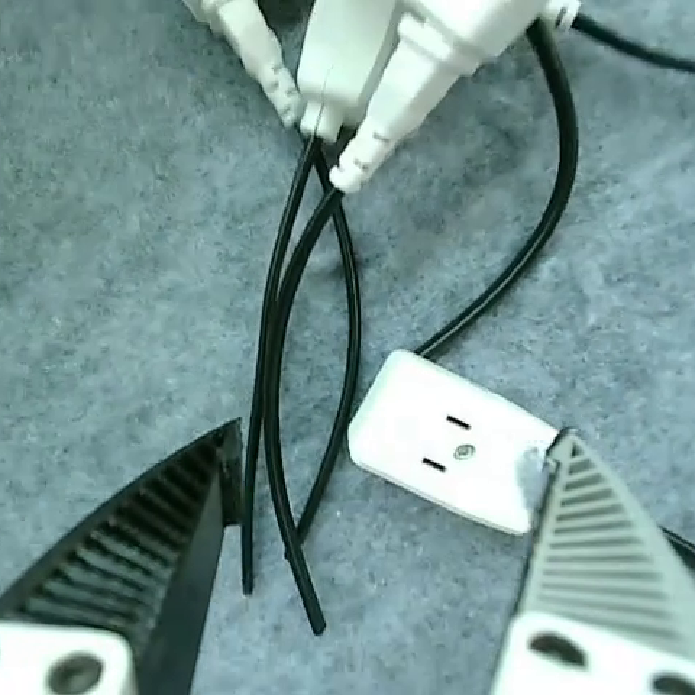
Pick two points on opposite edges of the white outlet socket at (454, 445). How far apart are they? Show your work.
Real size ≈ 3.0 cm
Endpoints: (428, 499), (483, 388)
Apparent size = sqrt((483 - 428)^2 + (499 - 388)^2) = 124 px
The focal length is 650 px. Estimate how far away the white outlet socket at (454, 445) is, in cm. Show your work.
Depth = focal length * real size / apparent size = 650 * 3.0 / 124 = 15.7 cm
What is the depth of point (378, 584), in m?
0.181
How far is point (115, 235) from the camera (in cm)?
19.3
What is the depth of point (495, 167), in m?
0.170
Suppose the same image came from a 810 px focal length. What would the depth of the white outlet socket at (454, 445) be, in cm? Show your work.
Depth = focal length * real size / apparent size = 810 * 3.0 / 124 = 19.6 cm
